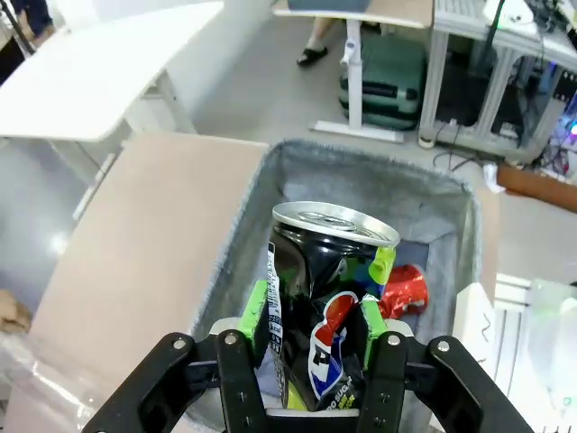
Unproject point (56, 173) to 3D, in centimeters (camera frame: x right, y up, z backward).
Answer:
(-150.7, 30.9, -173.8)

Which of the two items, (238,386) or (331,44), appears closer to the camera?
(238,386)

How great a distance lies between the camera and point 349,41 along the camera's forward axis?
1.189 metres

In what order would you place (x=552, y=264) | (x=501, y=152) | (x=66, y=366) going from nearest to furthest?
(x=66, y=366)
(x=552, y=264)
(x=501, y=152)

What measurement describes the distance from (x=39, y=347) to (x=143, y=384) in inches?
17.65

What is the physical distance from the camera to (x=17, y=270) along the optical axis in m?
1.392

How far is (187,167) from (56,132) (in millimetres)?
450

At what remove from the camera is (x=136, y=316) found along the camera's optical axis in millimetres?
370

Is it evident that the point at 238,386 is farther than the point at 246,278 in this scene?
No

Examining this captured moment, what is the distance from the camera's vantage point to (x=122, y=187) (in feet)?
1.592

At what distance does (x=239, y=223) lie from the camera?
300mm

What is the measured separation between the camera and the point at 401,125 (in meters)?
1.533

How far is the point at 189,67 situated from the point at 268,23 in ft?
3.171

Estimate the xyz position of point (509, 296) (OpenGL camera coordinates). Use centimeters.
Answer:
(34.7, -11.7, -42.2)

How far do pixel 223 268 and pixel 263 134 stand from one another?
1.485 metres

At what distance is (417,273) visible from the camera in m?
0.304

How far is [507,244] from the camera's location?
1.185 m

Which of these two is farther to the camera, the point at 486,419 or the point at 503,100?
the point at 503,100

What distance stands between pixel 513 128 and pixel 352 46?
88.8 cm

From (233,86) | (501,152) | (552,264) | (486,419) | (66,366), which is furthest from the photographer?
(233,86)

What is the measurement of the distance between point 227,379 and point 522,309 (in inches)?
19.96

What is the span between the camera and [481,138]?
1.316 m

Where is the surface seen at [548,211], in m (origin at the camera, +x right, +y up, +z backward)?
(1.247, 0.047, -1.218)
